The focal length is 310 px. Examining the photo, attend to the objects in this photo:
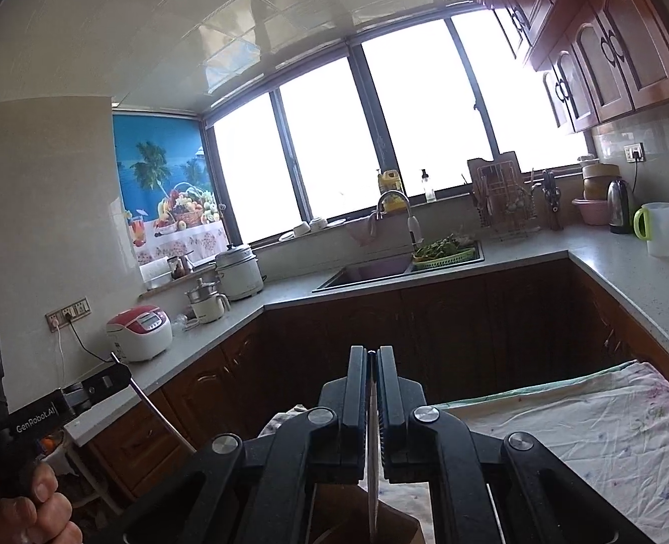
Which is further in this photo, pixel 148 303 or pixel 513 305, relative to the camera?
pixel 148 303

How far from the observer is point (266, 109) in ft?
6.789

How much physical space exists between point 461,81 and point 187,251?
2104mm

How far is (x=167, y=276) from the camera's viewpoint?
1.668 m

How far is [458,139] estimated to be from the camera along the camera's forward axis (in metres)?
1.629

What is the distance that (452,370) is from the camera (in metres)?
1.258

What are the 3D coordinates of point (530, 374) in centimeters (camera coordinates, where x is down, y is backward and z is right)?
(45.5, -110.6, 84.5)

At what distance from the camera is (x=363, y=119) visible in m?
1.839

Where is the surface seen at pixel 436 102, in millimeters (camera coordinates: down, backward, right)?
(-1048, -1624, 601)

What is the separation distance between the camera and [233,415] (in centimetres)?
122.2

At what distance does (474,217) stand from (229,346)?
136.6 centimetres

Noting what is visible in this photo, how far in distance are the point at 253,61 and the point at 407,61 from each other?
103.4cm

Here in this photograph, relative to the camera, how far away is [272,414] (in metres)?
1.441

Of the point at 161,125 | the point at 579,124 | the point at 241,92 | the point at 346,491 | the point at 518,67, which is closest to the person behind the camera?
the point at 346,491

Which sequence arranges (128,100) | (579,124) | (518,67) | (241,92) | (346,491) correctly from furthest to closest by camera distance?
1. (241,92)
2. (128,100)
3. (518,67)
4. (579,124)
5. (346,491)

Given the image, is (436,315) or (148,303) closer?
(436,315)

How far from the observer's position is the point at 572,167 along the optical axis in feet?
4.315

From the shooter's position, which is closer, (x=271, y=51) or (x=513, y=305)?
(x=513, y=305)

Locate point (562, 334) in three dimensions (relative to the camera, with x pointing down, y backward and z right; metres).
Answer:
(0.258, -0.998, 0.926)

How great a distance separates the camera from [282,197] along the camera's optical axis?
2.218 meters

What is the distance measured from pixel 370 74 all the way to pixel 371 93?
14.8 cm

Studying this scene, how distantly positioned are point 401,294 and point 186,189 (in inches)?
68.06

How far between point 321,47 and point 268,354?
1.991m
